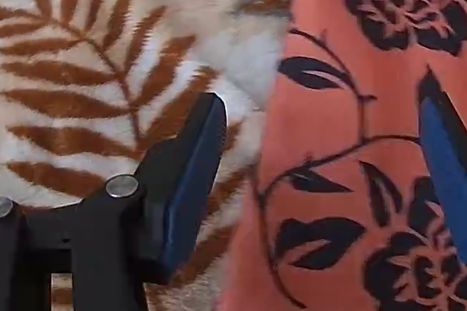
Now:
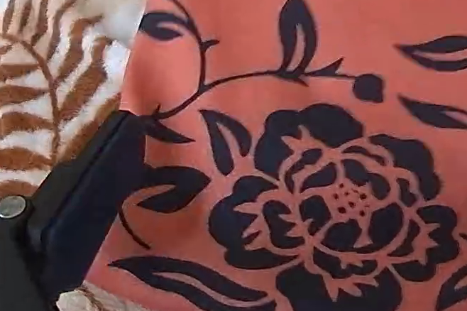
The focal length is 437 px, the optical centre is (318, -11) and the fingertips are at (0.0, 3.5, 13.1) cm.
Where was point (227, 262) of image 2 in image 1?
out of view
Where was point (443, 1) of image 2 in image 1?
out of view
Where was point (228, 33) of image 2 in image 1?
[376, 96]
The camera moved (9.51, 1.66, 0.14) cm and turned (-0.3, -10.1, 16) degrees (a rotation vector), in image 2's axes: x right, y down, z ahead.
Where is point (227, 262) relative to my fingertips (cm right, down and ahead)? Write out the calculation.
Same point in image 1: out of view, so can't triangulate
Depth by eye ≈ 11.1 cm
Right of the camera ≈ -2.7 cm
Down from the camera ≈ 8.2 cm
Offset = (right, down, depth) − fingertips = (-2.7, 8.2, 11.1) − (0.0, 3.5, 13.1) = (-2.7, 4.7, -2.0) cm
Would closing now pinch that exact spot? no
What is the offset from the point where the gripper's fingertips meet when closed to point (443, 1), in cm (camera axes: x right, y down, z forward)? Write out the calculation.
Same point in image 1: out of view, so can't triangulate
Depth by eye ≈ 16.8 cm
Right of the camera ≈ 5.0 cm
Down from the camera ≈ 0.4 cm
Offset = (right, down, depth) − fingertips = (5.0, 0.4, 16.8) − (0.0, 3.5, 13.1) = (5.0, -3.1, 3.7) cm
Would closing now pinch that exact spot? no
